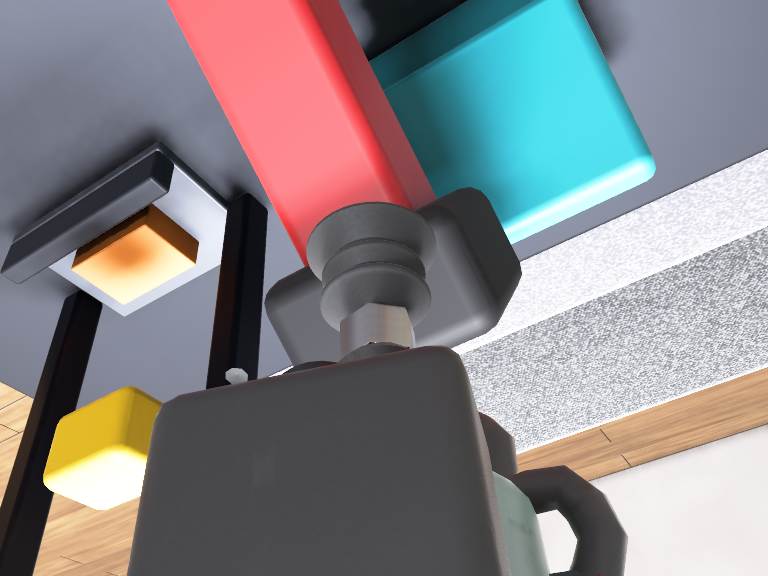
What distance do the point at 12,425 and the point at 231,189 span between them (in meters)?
2.190

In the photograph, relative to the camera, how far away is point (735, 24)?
1.724 feet

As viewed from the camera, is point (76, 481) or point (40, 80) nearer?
point (76, 481)

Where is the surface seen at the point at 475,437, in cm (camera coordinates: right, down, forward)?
(0.8, 1.3, 6.2)

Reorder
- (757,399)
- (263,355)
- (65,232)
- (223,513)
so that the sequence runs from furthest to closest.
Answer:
(757,399) > (263,355) > (65,232) > (223,513)

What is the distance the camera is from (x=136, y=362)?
0.781m

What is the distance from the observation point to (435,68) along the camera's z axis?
1.377 ft

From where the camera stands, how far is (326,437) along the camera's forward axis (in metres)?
0.063

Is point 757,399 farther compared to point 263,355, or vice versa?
point 757,399

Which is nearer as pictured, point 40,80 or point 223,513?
point 223,513

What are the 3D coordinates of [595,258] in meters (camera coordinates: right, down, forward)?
(0.229, -0.032, 0.765)

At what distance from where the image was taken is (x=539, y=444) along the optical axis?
119.4 centimetres

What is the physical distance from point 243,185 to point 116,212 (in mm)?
107

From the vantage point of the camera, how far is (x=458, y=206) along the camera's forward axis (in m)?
0.303

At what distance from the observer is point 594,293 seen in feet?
2.656

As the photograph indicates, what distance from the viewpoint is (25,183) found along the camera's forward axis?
0.590 m

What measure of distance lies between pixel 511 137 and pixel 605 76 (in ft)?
0.190

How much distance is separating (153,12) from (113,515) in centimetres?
288.5

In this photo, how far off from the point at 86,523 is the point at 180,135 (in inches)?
113.77

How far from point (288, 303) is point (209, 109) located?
295mm

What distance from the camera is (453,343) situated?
0.971 feet

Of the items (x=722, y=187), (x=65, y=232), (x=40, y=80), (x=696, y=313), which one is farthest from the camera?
(x=696, y=313)

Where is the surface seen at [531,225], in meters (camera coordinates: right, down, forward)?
(0.082, -0.035, 0.392)
